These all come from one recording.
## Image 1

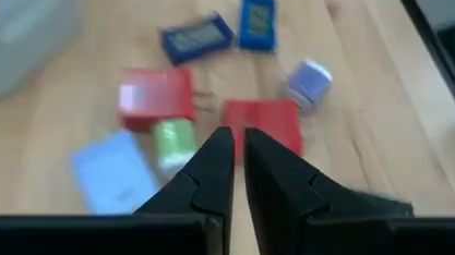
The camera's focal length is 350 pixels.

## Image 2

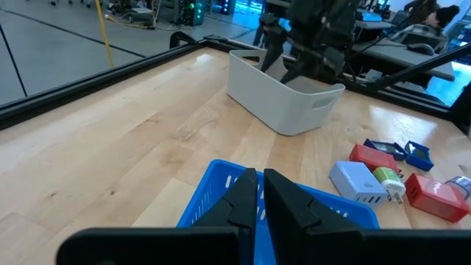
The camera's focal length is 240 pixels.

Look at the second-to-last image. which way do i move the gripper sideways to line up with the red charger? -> left
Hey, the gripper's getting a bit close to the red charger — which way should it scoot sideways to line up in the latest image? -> right
